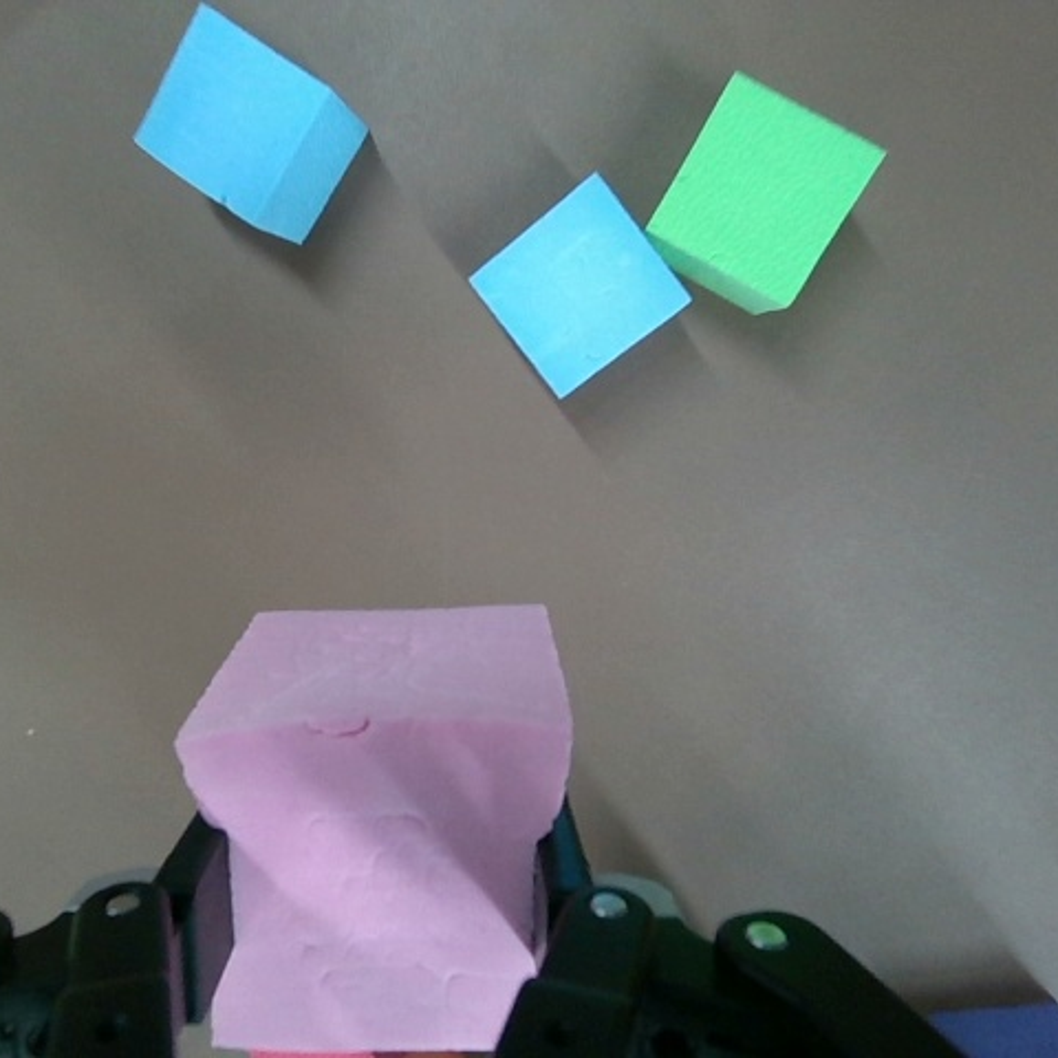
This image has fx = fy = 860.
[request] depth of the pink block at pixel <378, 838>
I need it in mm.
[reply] 133 mm
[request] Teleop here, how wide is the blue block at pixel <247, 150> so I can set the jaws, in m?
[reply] 0.081 m
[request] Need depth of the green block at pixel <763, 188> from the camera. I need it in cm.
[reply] 30.2 cm
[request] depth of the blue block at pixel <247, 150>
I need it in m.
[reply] 0.332 m
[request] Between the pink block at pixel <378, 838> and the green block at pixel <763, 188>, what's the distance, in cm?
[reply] 27.1 cm
